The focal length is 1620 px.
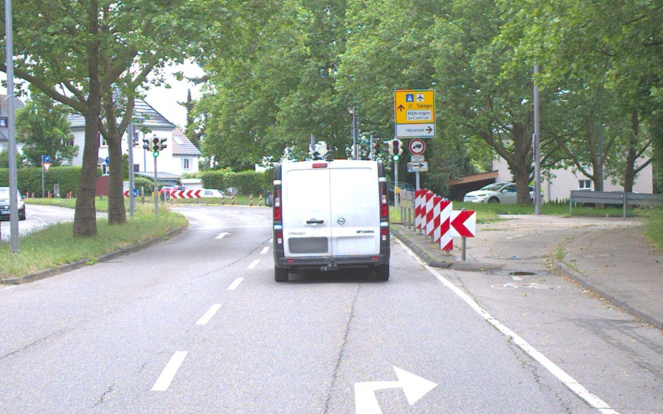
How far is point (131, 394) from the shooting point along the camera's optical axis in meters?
12.2

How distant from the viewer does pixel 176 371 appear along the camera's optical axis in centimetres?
1363

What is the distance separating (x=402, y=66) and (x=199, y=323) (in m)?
62.5

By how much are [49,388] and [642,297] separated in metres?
10.5

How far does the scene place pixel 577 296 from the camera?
899 inches

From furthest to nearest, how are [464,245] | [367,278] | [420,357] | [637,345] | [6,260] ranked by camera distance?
[464,245], [6,260], [367,278], [637,345], [420,357]

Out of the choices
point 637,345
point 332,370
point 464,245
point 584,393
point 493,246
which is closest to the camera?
point 584,393

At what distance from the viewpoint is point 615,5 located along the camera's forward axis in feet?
96.0

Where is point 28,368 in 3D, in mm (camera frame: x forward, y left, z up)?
(13938, 2604, -1377)

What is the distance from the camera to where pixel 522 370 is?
13661 mm

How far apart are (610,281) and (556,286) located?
110 centimetres

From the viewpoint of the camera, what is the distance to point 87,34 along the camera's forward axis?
143 ft

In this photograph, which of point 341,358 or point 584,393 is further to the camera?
point 341,358

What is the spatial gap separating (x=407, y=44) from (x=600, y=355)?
64.9m

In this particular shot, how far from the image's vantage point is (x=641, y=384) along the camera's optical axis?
1288cm

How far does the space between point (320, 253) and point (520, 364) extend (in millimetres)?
10892

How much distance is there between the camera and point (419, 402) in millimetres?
11603

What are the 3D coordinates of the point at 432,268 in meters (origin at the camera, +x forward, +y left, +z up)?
(28.58, -1.77, -1.09)

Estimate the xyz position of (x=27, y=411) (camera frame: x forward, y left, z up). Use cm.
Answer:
(1133, 212, -142)

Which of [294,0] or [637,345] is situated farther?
[294,0]

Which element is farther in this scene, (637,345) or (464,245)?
(464,245)

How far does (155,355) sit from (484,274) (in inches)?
517

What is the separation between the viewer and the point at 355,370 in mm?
13642
